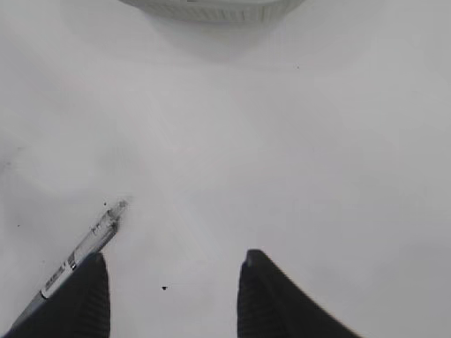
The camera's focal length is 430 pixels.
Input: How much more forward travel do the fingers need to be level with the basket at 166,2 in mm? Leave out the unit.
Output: 149
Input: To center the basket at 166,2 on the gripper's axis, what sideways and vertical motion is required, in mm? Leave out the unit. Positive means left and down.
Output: [-1, -60]
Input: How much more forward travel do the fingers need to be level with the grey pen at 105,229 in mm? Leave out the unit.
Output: 177
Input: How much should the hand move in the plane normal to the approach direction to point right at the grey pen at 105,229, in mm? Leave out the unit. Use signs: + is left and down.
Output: [+45, +98]
